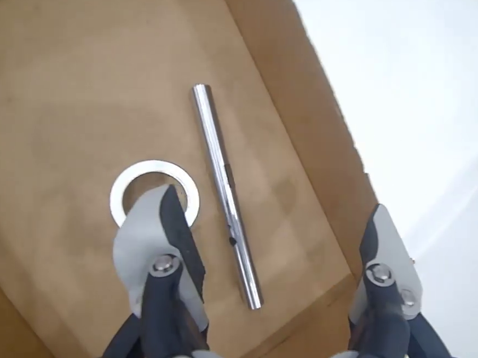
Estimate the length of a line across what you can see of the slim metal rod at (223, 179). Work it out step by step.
Physical span ≈ 16.2 cm
Opposite edges: (200, 84), (255, 309)
Span in the image = √((255 - 200)² + (309 - 84)²) = 232 px
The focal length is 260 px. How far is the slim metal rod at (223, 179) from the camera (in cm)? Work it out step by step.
Distance = focal length · physical span / span in the image = 260 · 16.2 / 232 = 18.2 cm
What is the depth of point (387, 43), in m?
0.24
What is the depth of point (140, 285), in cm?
9.1
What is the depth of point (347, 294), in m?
0.22
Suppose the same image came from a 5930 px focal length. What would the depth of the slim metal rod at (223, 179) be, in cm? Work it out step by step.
Distance = focal length · physical span / span in the image = 5930 · 16.2 / 232 = 414.1 cm
